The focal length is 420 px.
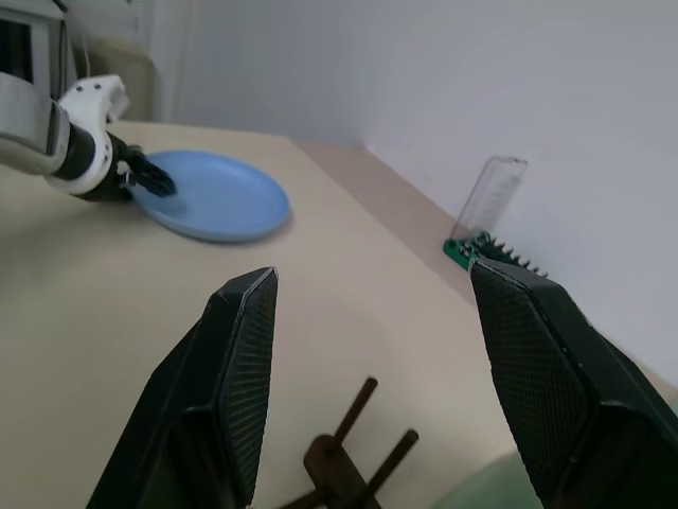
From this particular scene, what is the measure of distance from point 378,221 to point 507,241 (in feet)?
0.72

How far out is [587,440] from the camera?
0.06 meters

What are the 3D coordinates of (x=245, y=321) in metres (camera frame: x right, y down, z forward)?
(-0.016, 0.012, 0.073)

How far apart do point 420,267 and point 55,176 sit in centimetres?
42.1

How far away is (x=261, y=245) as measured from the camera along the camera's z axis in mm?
483

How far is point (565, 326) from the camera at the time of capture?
6.8cm

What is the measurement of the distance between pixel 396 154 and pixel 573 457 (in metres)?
0.80

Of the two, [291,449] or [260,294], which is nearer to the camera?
[260,294]

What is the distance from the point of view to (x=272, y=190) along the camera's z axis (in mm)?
564

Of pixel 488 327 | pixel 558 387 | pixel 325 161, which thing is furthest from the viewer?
pixel 325 161

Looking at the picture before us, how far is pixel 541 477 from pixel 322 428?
26.1cm

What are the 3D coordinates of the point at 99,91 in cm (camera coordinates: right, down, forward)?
(-22.7, -15.5, 39.8)

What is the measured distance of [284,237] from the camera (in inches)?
20.37

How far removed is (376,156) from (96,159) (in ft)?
1.92

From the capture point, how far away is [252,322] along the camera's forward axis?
0.253ft

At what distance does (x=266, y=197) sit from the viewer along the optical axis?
55.6cm

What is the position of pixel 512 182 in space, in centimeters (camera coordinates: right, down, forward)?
(28.2, -11.3, 66.6)

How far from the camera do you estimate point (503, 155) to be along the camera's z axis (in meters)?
0.67

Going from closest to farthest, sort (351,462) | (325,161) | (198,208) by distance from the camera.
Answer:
(351,462) < (198,208) < (325,161)

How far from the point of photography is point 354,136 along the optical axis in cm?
89.6

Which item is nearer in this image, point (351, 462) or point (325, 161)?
point (351, 462)

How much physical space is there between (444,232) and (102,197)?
0.50 metres

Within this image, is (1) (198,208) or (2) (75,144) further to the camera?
(1) (198,208)
